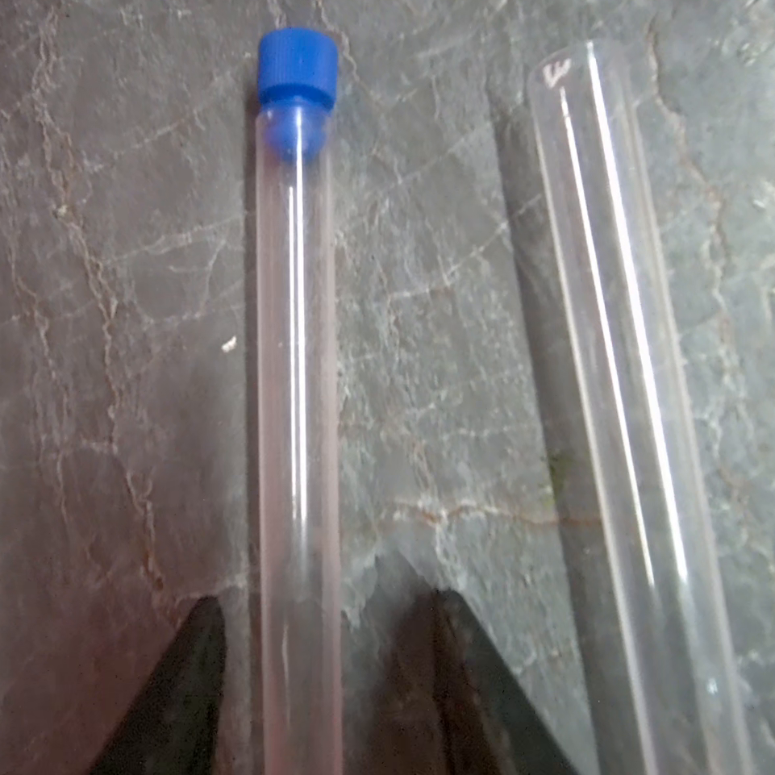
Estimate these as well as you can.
Side to side, the width of the bright blue stopper cap @ [298, 52] is about 15 millimetres.
The distance from the bright blue stopper cap @ [298, 52] to the tube @ [637, 419] is 86 millimetres.
